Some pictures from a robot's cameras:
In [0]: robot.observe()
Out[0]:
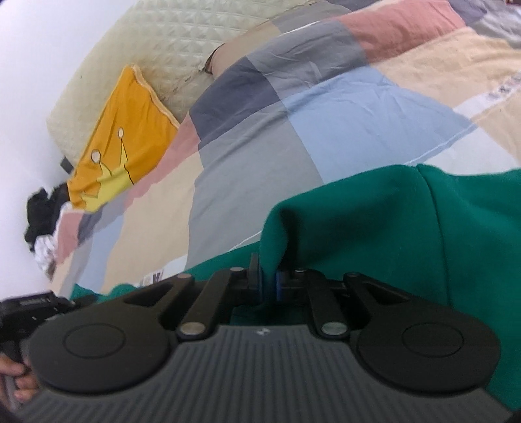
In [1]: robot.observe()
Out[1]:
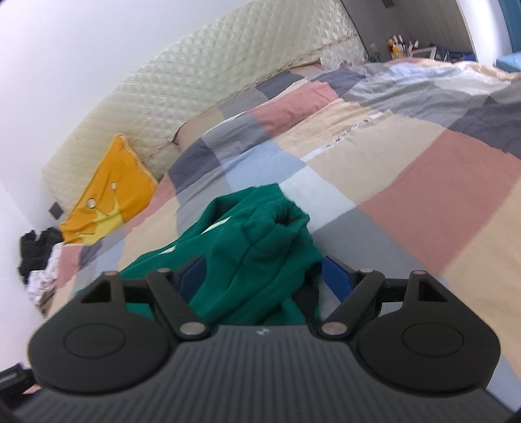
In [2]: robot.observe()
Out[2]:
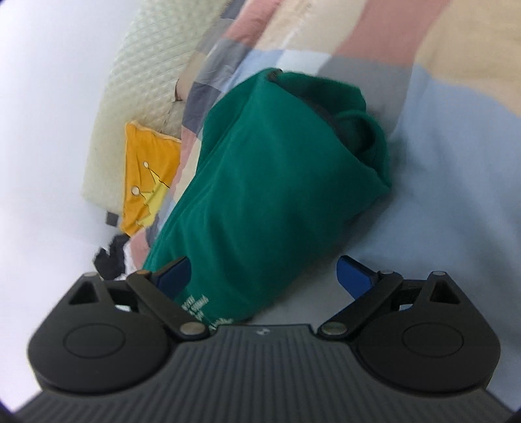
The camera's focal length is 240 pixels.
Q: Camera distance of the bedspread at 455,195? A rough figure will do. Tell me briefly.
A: The camera depth at the bedspread at 455,195 is 11 centimeters.
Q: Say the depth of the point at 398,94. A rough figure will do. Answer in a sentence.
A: The range from the camera to the point at 398,94 is 17 centimeters.
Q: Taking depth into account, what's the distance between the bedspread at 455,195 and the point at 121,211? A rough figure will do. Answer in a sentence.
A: The straight-line distance between the bedspread at 455,195 and the point at 121,211 is 152 centimeters.
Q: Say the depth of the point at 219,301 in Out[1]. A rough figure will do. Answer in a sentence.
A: The point at 219,301 in Out[1] lies at roughly 22 centimeters from the camera.
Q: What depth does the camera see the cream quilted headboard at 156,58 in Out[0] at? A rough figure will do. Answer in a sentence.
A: The image puts the cream quilted headboard at 156,58 in Out[0] at a depth of 66 centimeters.
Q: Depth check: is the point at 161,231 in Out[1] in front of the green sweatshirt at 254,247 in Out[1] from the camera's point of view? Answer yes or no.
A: No
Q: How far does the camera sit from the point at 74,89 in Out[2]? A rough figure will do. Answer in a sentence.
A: Measured from the camera, the point at 74,89 in Out[2] is 86 centimeters away.
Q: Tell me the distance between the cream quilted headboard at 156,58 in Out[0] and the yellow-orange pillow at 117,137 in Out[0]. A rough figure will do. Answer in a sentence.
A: The straight-line distance between the cream quilted headboard at 156,58 in Out[0] and the yellow-orange pillow at 117,137 in Out[0] is 30 centimeters.
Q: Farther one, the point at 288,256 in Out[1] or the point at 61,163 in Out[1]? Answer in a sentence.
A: Seen from the camera, of the point at 288,256 in Out[1] and the point at 61,163 in Out[1] the further one is the point at 61,163 in Out[1].
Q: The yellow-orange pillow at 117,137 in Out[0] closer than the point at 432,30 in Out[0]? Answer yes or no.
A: No
